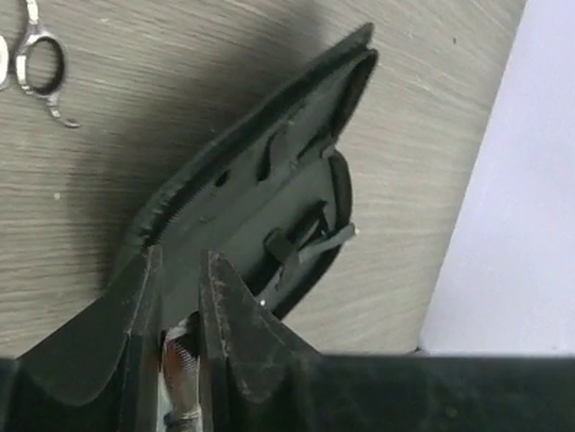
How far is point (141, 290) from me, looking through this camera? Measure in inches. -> Around 4.4 in.
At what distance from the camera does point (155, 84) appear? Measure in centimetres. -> Around 29.2 cm.
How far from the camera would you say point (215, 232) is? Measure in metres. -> Around 0.351 m.
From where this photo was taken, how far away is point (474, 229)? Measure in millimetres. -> Around 795 mm.
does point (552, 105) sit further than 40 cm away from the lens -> Yes.
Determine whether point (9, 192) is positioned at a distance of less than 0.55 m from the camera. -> Yes.
